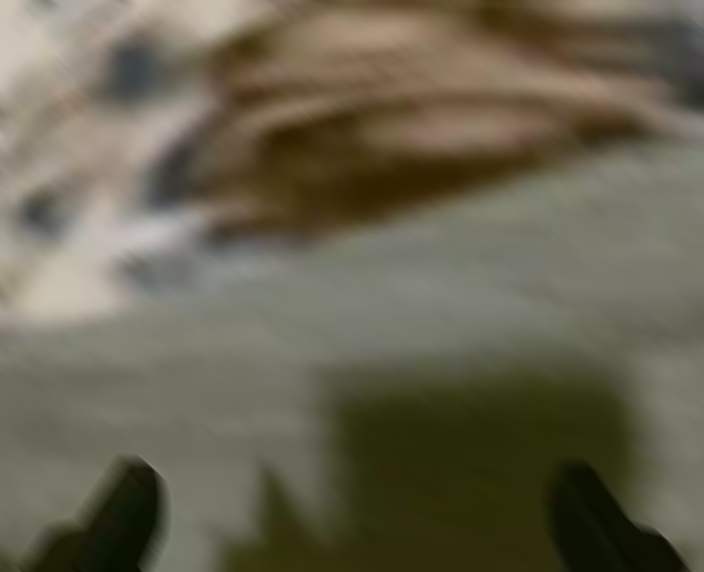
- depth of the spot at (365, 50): 93 mm.
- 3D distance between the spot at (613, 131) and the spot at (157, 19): 90 mm.
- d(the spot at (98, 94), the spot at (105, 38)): 13 mm.
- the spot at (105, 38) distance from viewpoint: 114 mm.
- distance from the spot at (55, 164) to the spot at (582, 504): 127 mm.
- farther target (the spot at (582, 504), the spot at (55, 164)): The spot at (55, 164).
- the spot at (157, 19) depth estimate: 109 mm.
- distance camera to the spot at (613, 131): 80 mm.
